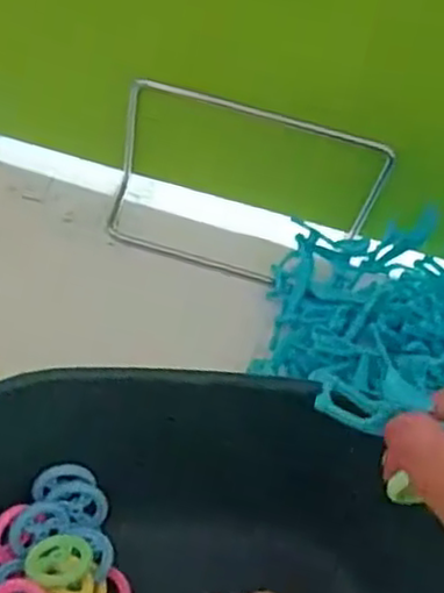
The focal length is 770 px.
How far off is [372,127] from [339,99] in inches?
1.12

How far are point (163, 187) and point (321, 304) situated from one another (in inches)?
5.16

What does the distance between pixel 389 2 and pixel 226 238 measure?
0.604 feet

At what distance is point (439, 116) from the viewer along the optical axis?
1.712 feet

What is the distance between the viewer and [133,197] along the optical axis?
0.49m

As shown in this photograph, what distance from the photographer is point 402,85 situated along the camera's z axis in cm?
52.2

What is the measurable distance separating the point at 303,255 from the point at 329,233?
0.77 inches

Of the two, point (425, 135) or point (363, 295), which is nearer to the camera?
point (363, 295)

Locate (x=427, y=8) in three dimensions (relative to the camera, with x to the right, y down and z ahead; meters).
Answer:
(0.126, -0.178, 0.510)

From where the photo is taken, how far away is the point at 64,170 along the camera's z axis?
49.1 cm

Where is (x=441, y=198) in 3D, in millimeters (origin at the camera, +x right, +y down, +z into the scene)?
(143, -63, 528)

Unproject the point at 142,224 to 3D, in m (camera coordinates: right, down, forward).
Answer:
(-0.050, -0.044, 0.476)

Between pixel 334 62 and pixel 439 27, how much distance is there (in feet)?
0.22

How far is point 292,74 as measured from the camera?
0.52 m

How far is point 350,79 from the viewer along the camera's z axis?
0.53 metres

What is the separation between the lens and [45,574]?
1.049ft

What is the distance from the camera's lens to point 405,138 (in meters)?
0.53

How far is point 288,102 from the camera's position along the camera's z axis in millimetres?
527

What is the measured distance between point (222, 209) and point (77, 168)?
9.8 cm
